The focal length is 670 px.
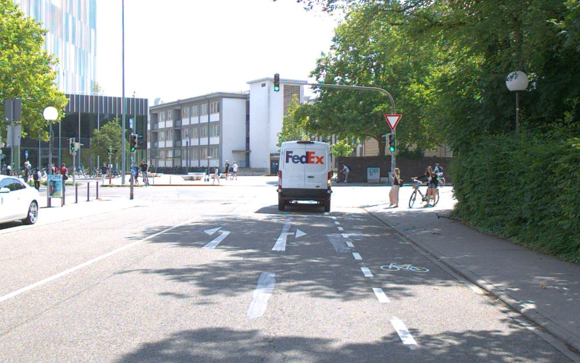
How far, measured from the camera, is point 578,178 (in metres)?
11.3

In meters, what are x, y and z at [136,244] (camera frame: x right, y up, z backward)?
(-3.14, -1.23, -13.67)

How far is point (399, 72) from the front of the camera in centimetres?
6287

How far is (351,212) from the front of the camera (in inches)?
1001

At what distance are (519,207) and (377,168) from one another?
49240 millimetres

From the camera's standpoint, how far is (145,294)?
8.20m

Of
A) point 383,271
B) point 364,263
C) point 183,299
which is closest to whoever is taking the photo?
point 183,299

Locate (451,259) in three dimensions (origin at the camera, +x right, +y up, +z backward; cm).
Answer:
(284, -131, -1188)

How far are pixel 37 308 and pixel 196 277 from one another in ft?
8.70

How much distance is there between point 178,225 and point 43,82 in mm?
18252

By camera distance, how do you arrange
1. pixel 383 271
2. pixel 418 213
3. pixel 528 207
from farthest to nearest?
pixel 418 213, pixel 528 207, pixel 383 271

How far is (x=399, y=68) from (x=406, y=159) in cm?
831

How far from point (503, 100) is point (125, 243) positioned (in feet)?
36.8

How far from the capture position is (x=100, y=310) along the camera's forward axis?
723cm

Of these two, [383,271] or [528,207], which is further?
[528,207]

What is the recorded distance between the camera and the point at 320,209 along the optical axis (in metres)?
26.6

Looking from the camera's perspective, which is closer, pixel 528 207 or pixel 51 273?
pixel 51 273

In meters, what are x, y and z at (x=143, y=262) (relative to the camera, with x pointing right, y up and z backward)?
(-2.39, -1.26, -10.95)

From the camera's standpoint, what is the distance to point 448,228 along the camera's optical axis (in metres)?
17.9

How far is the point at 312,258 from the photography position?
11.8m

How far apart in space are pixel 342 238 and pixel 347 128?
46.6 metres

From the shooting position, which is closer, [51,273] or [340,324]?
[340,324]

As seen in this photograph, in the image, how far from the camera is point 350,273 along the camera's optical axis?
1024cm
